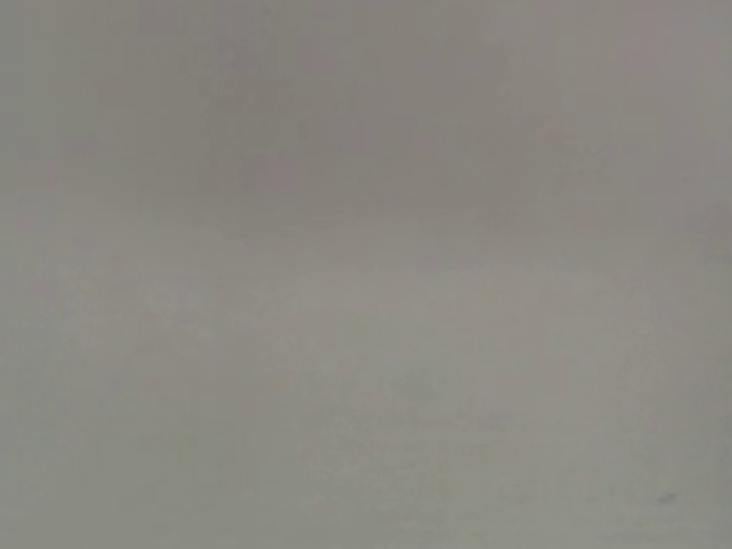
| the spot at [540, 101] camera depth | 25 cm |
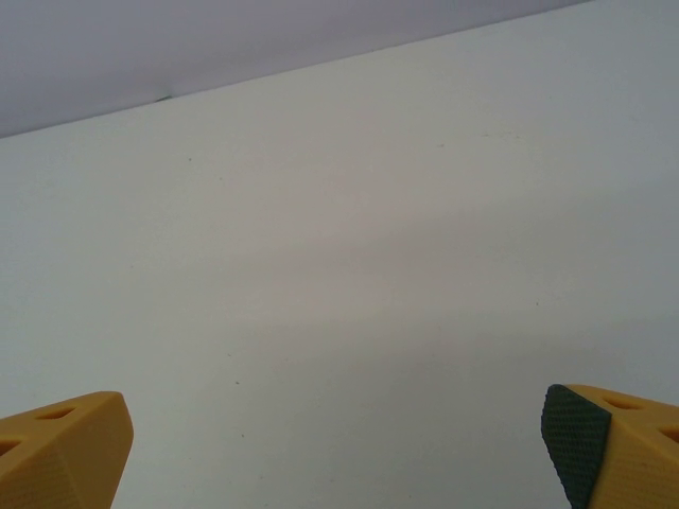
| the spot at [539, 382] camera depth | 15 cm |
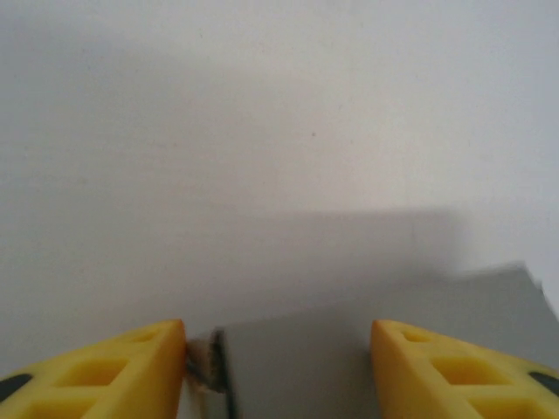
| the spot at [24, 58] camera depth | 9 cm |
